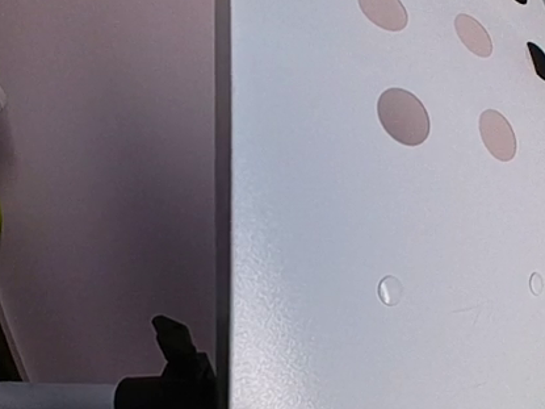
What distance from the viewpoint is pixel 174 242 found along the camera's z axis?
640 millimetres

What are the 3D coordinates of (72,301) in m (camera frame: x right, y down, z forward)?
(-0.317, 0.153, 0.649)

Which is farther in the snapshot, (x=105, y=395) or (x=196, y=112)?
(x=196, y=112)

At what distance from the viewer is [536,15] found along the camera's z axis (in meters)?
0.180

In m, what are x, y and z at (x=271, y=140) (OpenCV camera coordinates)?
(0.000, -0.017, 0.119)

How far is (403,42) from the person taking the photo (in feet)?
0.483

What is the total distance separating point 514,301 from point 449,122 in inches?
2.57

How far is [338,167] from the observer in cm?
12.5

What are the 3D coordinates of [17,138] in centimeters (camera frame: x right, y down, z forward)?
(-40.9, -11.4, 63.6)

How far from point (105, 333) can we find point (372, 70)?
641 millimetres

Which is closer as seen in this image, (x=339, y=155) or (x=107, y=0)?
(x=339, y=155)

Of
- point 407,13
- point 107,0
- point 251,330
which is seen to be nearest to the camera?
point 251,330

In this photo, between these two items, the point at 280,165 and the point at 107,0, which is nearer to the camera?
the point at 280,165

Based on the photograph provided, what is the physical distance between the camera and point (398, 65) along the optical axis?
0.472 feet

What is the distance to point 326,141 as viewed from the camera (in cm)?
12.6

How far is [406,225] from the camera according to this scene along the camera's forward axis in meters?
0.129

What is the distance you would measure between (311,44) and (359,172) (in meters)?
0.043

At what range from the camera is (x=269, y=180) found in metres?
0.116

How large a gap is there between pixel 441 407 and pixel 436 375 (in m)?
0.010

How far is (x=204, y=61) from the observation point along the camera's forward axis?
624 millimetres

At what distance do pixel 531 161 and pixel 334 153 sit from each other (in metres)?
0.090

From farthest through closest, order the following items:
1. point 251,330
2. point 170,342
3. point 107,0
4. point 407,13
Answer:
1. point 107,0
2. point 170,342
3. point 407,13
4. point 251,330

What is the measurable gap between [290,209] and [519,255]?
0.090 metres
